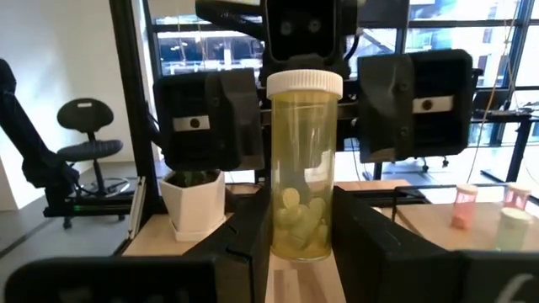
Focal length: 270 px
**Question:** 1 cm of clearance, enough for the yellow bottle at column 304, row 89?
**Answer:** no

